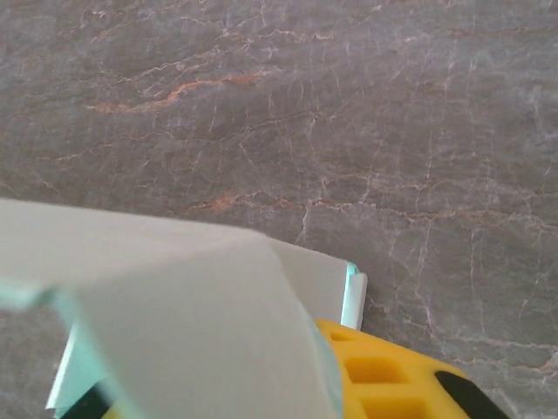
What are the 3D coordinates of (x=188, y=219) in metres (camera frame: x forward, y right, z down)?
(0.239, -0.066, 0.009)

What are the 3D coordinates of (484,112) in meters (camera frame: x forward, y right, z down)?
(0.195, 0.116, -0.054)

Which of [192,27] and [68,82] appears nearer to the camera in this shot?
[192,27]

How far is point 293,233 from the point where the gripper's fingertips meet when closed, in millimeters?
119

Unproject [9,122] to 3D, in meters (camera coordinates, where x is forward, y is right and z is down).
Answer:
(0.351, -0.284, -0.087)

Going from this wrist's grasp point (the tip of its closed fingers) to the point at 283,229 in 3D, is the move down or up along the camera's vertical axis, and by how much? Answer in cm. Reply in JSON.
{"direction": "up", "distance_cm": 2.1}

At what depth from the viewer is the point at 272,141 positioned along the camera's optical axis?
9.29 inches

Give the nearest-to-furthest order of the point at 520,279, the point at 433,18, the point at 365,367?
1. the point at 365,367
2. the point at 520,279
3. the point at 433,18

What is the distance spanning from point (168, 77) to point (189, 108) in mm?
45

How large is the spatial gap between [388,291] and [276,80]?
0.544 feet

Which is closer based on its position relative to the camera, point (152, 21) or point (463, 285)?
point (463, 285)

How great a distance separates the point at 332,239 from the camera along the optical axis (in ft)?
0.661

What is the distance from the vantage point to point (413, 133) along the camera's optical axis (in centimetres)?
20.5

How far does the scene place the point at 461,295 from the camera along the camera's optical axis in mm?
171

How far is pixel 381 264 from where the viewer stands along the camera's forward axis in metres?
0.188

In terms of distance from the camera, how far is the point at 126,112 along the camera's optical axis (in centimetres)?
29.5

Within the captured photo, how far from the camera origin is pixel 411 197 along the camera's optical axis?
194mm

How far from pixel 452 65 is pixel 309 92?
92 millimetres

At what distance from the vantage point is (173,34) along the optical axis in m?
0.306

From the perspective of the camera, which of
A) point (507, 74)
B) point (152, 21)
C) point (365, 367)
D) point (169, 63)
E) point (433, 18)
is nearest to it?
point (365, 367)

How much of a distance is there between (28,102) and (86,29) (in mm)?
98

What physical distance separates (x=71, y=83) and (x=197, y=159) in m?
0.189

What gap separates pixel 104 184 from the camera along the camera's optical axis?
10.93 inches

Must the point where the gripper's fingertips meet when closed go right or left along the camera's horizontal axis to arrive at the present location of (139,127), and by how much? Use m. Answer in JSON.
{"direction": "left", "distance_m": 0.120}

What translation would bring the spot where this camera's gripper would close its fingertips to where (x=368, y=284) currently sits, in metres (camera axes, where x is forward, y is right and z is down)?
(0.094, 0.047, 0.007)

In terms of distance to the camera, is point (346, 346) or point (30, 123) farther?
point (30, 123)

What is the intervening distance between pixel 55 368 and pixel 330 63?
0.954ft
